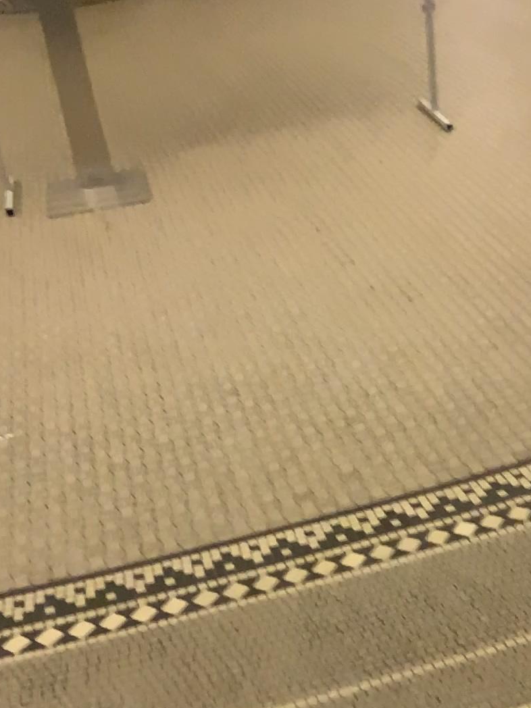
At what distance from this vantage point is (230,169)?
461 centimetres

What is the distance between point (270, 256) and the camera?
3.69 m

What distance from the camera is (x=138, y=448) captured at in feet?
8.84

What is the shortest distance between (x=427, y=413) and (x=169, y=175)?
2345 millimetres

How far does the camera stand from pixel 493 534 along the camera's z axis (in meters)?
2.20

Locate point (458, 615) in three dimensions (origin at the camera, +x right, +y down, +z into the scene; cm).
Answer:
(37, 50, 200)

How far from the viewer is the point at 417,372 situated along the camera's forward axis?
112 inches

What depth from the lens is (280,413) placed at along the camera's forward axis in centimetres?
275

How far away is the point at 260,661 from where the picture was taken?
1967 millimetres

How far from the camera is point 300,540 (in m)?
2.28

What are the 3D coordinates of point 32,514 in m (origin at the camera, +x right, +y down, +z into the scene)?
(-0.54, 0.37, 2.51)

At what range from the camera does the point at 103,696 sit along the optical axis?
1.94 metres

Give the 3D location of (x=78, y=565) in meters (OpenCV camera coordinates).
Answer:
(-0.40, 0.46, 2.32)
